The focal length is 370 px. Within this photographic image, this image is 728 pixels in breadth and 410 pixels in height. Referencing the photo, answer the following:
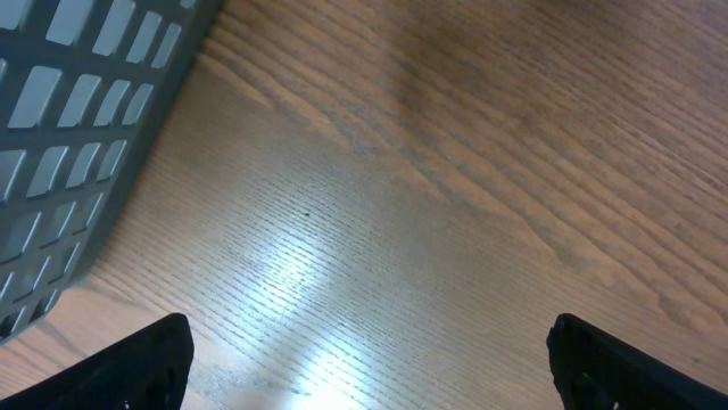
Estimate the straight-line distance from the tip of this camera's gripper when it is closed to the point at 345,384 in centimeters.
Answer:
21.9

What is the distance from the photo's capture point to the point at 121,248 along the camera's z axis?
0.921 feet

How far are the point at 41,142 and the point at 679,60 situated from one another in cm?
35.1

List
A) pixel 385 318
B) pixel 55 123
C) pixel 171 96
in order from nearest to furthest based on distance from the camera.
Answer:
pixel 55 123 < pixel 171 96 < pixel 385 318

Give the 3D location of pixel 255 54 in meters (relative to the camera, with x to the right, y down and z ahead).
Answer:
(-0.075, -0.103, 0.249)

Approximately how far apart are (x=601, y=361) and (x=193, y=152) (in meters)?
0.265

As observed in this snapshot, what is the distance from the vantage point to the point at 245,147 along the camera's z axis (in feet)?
0.855

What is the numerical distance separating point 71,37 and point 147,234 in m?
0.172

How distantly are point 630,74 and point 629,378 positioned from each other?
9.39 inches

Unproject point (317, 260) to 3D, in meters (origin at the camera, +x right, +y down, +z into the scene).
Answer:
(-0.035, 0.040, 0.271)

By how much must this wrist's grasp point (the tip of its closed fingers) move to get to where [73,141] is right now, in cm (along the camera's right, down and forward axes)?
(-13.7, -6.4, 7.7)

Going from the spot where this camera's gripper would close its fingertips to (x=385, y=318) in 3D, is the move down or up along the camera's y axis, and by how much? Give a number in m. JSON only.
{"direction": "down", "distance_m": 0.050}

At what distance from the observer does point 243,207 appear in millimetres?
268

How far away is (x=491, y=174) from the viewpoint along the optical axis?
25.2cm

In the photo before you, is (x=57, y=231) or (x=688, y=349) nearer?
(x=57, y=231)

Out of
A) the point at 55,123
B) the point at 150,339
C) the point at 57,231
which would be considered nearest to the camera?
the point at 150,339

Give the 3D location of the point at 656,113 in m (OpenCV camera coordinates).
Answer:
(0.190, -0.060, 0.238)

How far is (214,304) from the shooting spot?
28.3cm

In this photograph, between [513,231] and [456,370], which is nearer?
[513,231]

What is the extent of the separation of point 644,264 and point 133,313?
382 millimetres

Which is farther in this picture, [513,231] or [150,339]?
[513,231]

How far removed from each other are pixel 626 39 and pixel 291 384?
33.8 cm

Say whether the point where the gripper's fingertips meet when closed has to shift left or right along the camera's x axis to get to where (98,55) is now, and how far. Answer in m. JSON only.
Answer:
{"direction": "left", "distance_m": 0.113}

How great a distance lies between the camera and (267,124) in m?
0.257

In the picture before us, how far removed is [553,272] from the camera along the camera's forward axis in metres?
0.261

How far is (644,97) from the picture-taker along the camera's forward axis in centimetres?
23.7

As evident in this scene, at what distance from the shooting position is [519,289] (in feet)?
0.867
